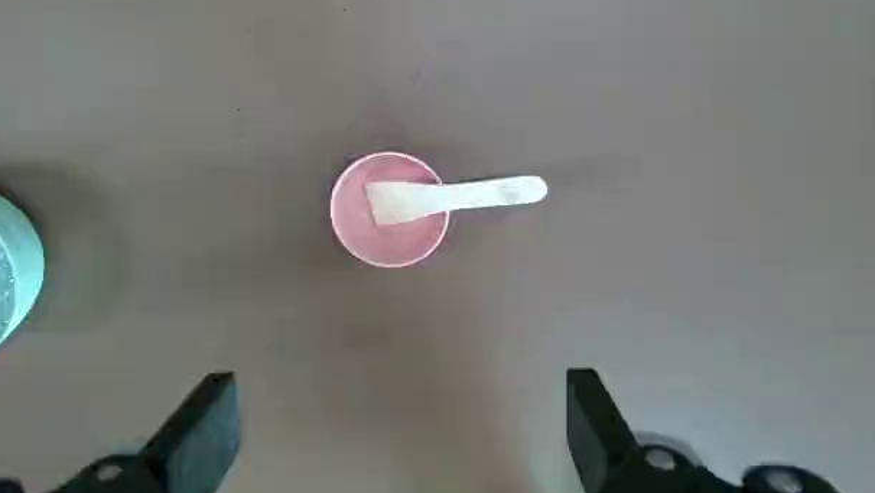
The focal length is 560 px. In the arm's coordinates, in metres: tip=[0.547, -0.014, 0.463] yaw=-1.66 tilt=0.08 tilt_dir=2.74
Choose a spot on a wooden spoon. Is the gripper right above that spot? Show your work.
Wooden spoon: pixel (494, 193)
Spot straight below the gripper: (441, 148)
Offset right in the picture ≈ 0.051 m
Offset up in the picture ≈ -0.030 m
Picture right, in the arm's axes = (cos(yaw), sin(yaw)) = (cos(-1.66), sin(-1.66)) = (-0.089, -0.996)
Picture up, in the arm's axes = (-sin(yaw), cos(yaw)) = (0.996, -0.089)
Move = offset right · picture right + offset up · picture up = 0.051 · (-0.089, -0.996) + (-0.030) · (0.996, -0.089) = (-0.034, -0.048) m
Goal = tip + move = (0.547, -0.014) + (-0.034, -0.048) = (0.513, -0.062) m
Length of the move = √((-0.034)² + (-0.048)²) = 0.059 m
Lined up (within 0.02 m)? 0.059 ≥ 0.02, so no
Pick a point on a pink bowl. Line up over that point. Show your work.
Pink bowl: pixel (354, 233)
Spot straight below the gripper: (441, 148)
Offset right in the picture ≈ -0.091 m
Offset up in the picture ≈ -0.083 m
Picture right, in the arm's axes = (cos(yaw), sin(yaw)) = (cos(-1.66), sin(-1.66)) = (-0.089, -0.996)
Picture up, in the arm's axes = (-sin(yaw), cos(yaw)) = (0.996, -0.089)
Move = offset right · picture right + offset up · picture up = -0.091 · (-0.089, -0.996) + (-0.083) · (0.996, -0.089) = (-0.075, 0.098) m
Goal = tip + move = (0.547, -0.014) + (-0.075, 0.098) = (0.472, 0.084) m
Length of the move = √((-0.075)² + 0.098²) = 0.123 m
Lined up before moving (within 0.02 m)? 0.123 ≥ 0.02, so no
